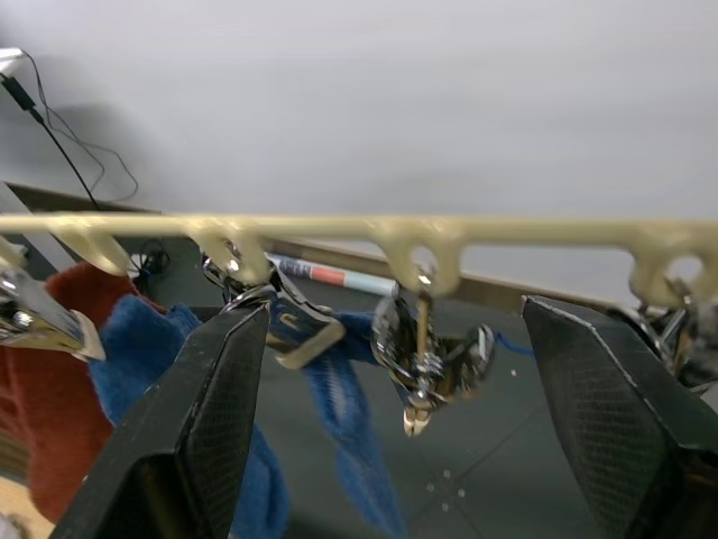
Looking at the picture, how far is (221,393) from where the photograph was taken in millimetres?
71

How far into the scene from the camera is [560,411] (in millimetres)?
88

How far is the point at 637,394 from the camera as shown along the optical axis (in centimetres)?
6.4

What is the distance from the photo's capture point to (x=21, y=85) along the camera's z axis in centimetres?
90.2

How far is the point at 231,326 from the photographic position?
84 millimetres

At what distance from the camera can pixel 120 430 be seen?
0.205 feet

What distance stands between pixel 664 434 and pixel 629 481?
11 mm

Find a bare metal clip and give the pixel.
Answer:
[425, 365]

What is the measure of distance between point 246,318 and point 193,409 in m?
0.028

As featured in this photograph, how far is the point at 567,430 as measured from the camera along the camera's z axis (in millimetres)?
84

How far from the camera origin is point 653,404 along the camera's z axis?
62mm

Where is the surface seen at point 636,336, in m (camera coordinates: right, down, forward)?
(0.047, 0.012, 0.074)

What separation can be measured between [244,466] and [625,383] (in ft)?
0.219

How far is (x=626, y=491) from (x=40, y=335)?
174mm

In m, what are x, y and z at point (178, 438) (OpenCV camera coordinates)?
(-0.024, 0.023, 0.059)
